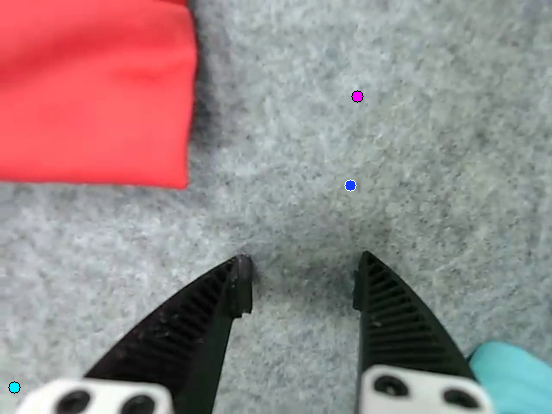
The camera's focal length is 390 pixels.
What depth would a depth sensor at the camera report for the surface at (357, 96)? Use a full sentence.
The picture puts the surface at (357, 96) at a depth of 12.5 centimeters.
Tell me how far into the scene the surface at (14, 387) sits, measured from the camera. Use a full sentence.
The distance between the lens and the surface at (14, 387) is 15.9 centimeters.
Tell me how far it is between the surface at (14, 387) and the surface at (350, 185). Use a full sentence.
Measured point to point, the surface at (14, 387) and the surface at (350, 185) are 15.7 centimeters apart.
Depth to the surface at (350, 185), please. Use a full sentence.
Along the camera's viewing axis, the surface at (350, 185) is 13.3 centimeters out.
